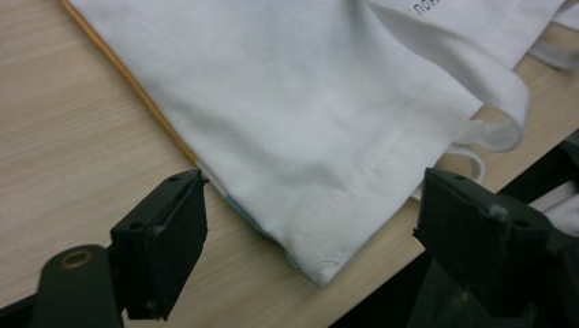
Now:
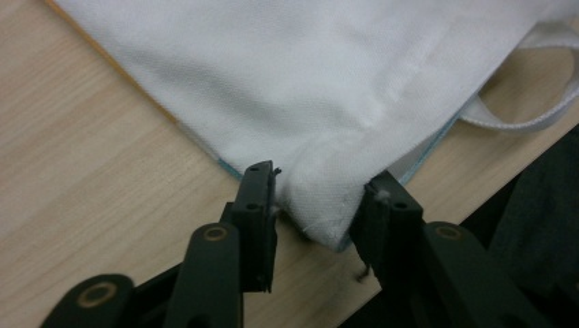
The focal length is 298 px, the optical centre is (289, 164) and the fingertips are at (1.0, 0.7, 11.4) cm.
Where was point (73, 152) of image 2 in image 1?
[81, 171]
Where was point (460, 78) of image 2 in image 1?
[411, 170]
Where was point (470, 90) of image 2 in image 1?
[417, 182]
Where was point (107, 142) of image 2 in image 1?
[116, 168]
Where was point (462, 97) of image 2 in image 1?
[412, 186]
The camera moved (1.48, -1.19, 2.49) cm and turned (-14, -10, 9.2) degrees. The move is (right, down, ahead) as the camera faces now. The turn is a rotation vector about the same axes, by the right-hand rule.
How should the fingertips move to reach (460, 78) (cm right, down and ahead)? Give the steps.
In image 1: (411, 170)
Lens distortion: too large to triangulate
Depth by eye ~ 10.8 cm
Right of the camera = (x - centre x) * depth / focal length = (460 - 289) * 10.8 / 298 = 6.2 cm
Down from the camera = (y - centre y) * depth / focal length = (78 - 164) * 10.8 / 298 = -3.1 cm
From the fingertips = (right, down, depth) - fingertips = (6.2, -3.1, 10.8) - (1.0, 0.7, 11.4) = (5.2, -3.8, -0.6) cm
Between the fingers? no
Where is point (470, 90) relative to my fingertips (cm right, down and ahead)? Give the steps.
In image 1: (417, 182)
Lens distortion: too large to triangulate
Depth by eye ~ 10.6 cm
Right of the camera = (x - centre x) * depth / focal length = (470 - 289) * 10.6 / 298 = 6.4 cm
Down from the camera = (y - centre y) * depth / focal length = (90 - 164) * 10.6 / 298 = -2.6 cm
From the fingertips = (right, down, depth) - fingertips = (6.4, -2.6, 10.6) - (1.0, 0.7, 11.4) = (5.4, -3.3, -0.8) cm
Between the fingers? no
